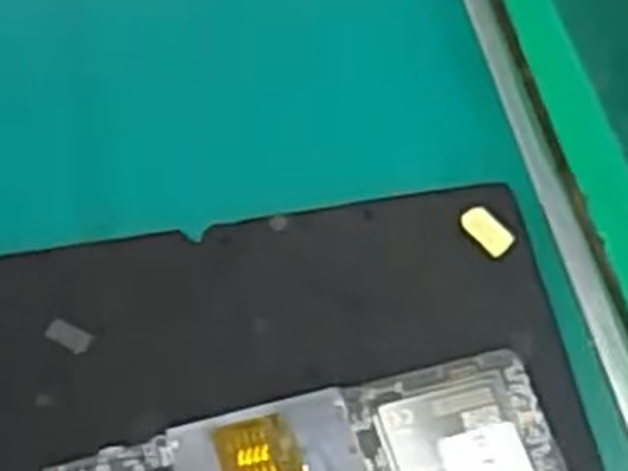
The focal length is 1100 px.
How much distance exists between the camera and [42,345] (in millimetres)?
359

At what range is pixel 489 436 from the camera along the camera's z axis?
0.345 metres

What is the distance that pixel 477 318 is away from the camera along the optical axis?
0.372m

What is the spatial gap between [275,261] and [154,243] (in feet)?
0.140

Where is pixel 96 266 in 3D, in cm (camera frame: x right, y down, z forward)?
(-7.4, 1.1, 37.3)

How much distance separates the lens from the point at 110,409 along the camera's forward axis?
1.146 feet

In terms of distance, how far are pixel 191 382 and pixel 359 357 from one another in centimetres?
5.6

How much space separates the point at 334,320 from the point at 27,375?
10.4 cm

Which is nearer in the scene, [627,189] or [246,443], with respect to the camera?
[246,443]

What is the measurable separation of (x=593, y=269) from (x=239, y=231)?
0.406 ft

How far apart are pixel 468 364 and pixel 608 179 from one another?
0.297 feet

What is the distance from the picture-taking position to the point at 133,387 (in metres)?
0.354

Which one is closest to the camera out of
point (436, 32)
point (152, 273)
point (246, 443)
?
point (246, 443)

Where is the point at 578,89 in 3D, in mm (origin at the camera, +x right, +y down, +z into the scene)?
(96, -53, 415)

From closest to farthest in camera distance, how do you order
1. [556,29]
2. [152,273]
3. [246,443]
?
[246,443] → [152,273] → [556,29]

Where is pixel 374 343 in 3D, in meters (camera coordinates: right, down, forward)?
(0.020, 0.036, 0.366)

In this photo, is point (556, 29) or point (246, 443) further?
point (556, 29)

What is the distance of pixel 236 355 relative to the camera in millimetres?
360

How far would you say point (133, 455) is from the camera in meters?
0.335

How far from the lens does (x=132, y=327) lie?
364 millimetres

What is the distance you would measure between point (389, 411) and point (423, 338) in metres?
0.032

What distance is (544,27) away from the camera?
0.430 meters

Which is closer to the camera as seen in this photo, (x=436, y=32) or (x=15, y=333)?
(x=15, y=333)
